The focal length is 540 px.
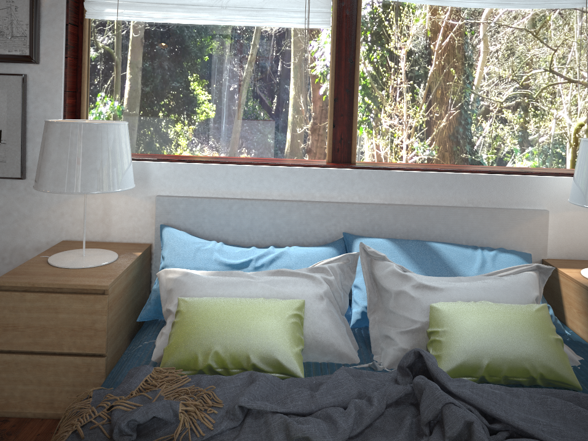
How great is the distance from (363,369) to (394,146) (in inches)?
46.1

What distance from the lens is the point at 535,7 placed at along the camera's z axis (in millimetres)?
2521

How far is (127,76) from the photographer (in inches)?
103

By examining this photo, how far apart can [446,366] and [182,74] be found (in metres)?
1.77

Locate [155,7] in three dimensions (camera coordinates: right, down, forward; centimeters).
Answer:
(-69, -104, 249)

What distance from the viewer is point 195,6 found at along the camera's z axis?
251 cm

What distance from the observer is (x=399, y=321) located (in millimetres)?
2049

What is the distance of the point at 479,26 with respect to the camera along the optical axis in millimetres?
2577

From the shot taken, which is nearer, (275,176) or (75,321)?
(75,321)

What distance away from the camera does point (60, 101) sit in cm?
251

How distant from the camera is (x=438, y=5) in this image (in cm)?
252

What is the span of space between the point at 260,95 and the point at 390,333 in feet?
4.25

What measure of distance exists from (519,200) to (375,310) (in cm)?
100

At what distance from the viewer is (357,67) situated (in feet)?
8.52

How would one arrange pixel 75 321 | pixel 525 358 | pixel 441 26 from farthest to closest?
1. pixel 441 26
2. pixel 75 321
3. pixel 525 358

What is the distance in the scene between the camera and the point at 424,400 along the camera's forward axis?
4.64 feet

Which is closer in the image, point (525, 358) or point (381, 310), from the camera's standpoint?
point (525, 358)

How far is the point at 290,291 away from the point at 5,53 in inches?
68.8

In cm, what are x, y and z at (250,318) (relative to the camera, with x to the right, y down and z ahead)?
(-15, 32, 190)

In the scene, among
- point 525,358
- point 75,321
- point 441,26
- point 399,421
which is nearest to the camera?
point 399,421

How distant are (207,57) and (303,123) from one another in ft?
1.93

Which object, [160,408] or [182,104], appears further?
[182,104]

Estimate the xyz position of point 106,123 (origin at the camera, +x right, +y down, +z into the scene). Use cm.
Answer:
(-75, -38, 212)
